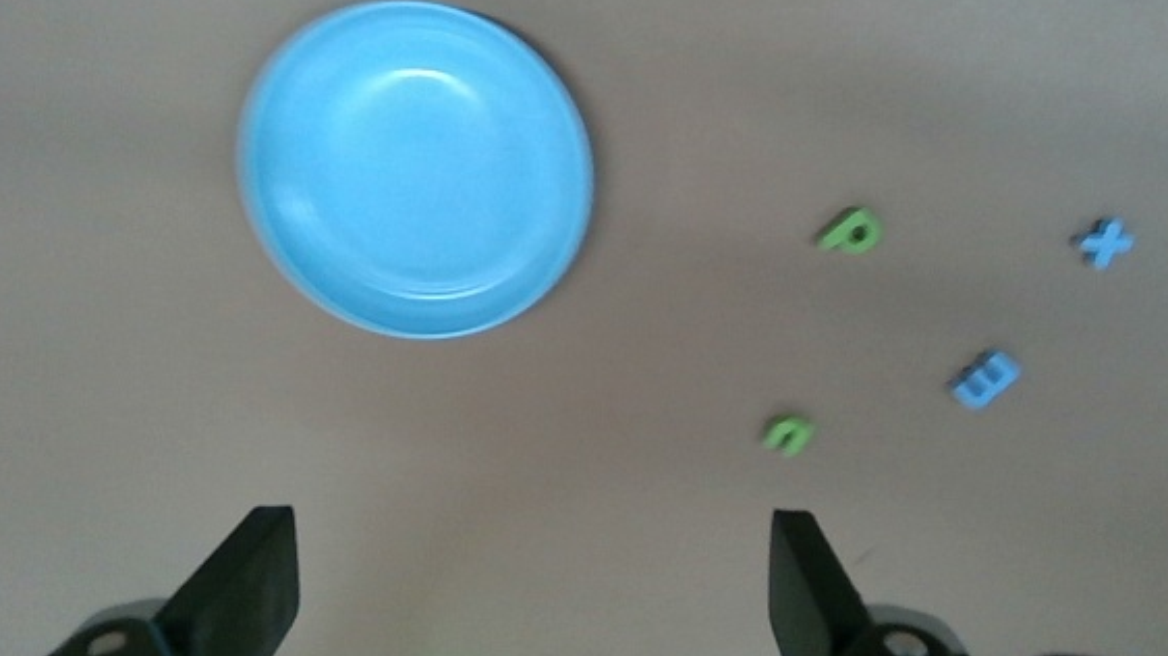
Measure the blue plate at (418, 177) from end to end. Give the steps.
Actual span: about 21.2 cm
Endpoints: (239, 170), (592, 170)
Span in pixels = 592 - 239 = 353 px
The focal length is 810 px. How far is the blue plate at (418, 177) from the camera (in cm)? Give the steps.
Depth = focal length * actual span / span in pixels = 810 * 21.2 / 353 = 48.6 cm
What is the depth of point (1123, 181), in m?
0.483
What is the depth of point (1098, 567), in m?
0.575
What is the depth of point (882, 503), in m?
0.559
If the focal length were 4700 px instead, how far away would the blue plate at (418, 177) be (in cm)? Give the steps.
Depth = focal length * actual span / span in pixels = 4700 * 21.2 / 353 = 282.3 cm
